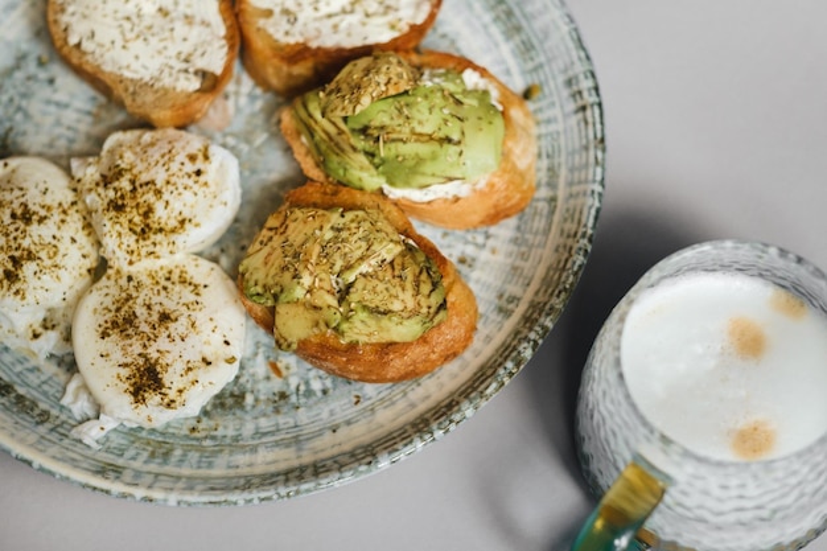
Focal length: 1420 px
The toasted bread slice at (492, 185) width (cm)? 6.2 cm
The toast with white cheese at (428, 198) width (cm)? 5.9 cm
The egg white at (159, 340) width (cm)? 5.8 cm
